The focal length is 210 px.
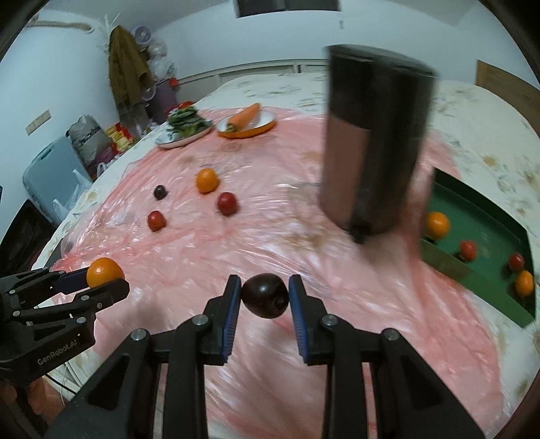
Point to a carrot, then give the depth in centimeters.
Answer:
(245,117), 50.3 centimeters

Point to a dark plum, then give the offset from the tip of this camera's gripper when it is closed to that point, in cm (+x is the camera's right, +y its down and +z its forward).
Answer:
(266,295), offset (0.0, 0.1, -2.3)

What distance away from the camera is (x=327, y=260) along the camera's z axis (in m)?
0.235

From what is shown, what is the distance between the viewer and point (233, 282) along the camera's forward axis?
105 millimetres

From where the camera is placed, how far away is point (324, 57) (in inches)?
52.37

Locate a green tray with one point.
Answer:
(489,216)

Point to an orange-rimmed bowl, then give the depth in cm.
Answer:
(267, 127), 49.3 cm

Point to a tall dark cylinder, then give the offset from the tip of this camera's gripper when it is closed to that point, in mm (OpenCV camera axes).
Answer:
[375, 142], offset (106, -117, 40)

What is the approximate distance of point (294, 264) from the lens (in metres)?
0.233

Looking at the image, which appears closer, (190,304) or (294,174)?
(190,304)

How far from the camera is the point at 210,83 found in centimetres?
173.0

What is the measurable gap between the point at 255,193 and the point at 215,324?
0.269 meters

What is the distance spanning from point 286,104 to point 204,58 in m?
1.666

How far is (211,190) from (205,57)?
2.044m

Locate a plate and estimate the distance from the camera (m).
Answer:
[176,142], 0.498 m

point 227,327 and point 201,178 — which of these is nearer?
point 227,327

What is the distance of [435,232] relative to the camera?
0.690 feet

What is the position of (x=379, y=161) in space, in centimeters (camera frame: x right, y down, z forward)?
(11.7, -6.6, 18.1)

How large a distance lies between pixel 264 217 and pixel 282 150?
196mm

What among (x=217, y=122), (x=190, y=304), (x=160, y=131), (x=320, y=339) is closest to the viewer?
(x=320, y=339)

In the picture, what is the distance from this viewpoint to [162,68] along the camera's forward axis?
146.6 centimetres

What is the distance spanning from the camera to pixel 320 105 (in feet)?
1.958

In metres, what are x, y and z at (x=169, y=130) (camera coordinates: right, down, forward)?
(-0.282, -0.283, 0.521)
